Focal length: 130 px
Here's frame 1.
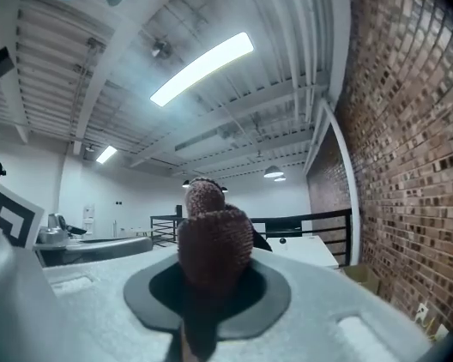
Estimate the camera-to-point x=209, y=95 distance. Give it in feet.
6.4 feet

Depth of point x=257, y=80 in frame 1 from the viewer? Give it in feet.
5.6 feet

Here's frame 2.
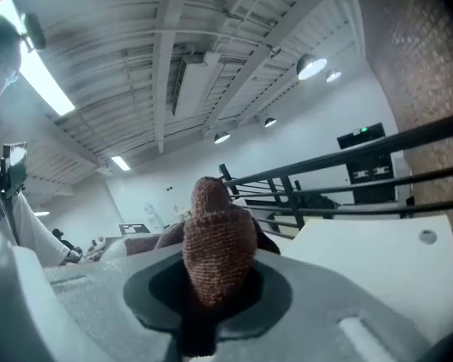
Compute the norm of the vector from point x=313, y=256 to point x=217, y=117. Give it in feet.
13.7 feet

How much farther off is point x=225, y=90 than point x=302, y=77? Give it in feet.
4.8 feet

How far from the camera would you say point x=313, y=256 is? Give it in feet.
1.3 feet

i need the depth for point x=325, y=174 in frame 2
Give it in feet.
16.1 feet

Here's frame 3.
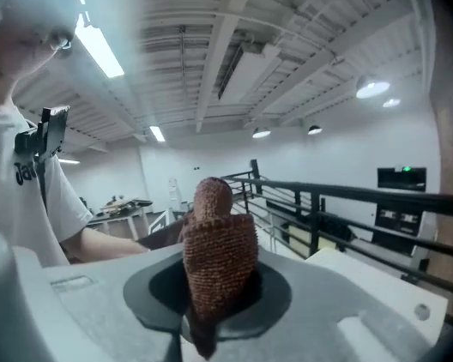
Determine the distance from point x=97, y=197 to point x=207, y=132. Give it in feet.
16.4 feet

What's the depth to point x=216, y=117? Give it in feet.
14.1 feet

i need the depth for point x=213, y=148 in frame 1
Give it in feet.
10.6 feet

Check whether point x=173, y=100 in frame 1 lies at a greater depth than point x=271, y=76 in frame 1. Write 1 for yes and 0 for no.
1

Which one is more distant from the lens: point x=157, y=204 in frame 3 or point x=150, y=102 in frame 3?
point x=157, y=204 in frame 3

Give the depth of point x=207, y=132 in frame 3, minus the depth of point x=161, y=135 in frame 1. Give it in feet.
5.7 feet

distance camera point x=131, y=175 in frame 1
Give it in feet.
13.2 feet

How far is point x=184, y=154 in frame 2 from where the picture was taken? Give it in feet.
15.6 feet

